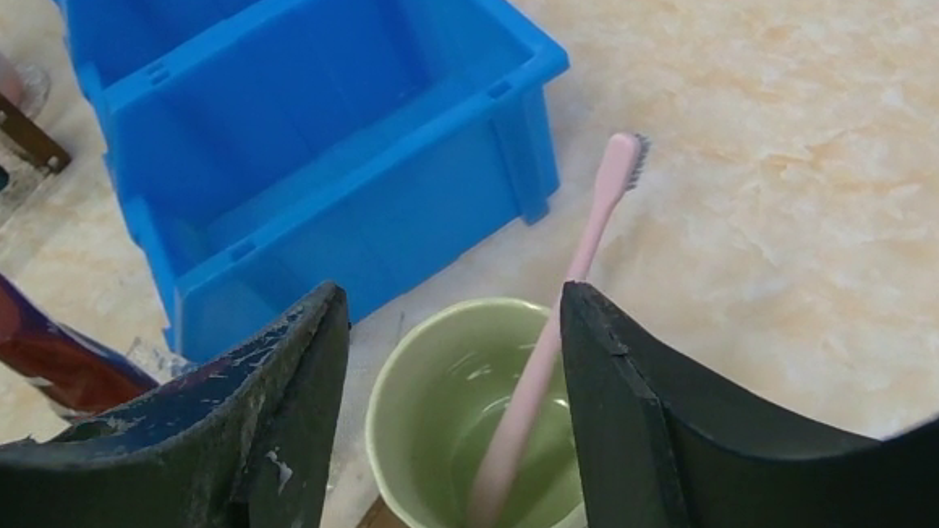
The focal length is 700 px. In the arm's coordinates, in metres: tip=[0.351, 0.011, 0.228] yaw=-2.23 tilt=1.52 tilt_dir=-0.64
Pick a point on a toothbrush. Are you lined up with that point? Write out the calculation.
Toothbrush: at (507, 439)
Where the gripper would land if lowered vertically: (551, 508)
Offset right in the image ≈ -0.010 m
Offset up in the image ≈ 0.013 m
Image right, in the arm's axes = (cos(yaw), sin(yaw)) = (cos(-2.23), sin(-2.23)) = (-0.612, -0.790)
Image up, in the arm's axes = (-sin(yaw), cos(yaw)) = (0.790, -0.612)
Move = offset right × image right + offset up × image up = -0.010 × (-0.612, -0.790) + 0.013 × (0.790, -0.612) = (0.016, 0.000) m
Goal = tip + move = (0.351, 0.011) + (0.016, 0.000) = (0.367, 0.011) m
Length of the move = √(0.016² + 0.000²) = 0.016 m
Lined up (within 0.02 m)? 0.016 < 0.02, so yes
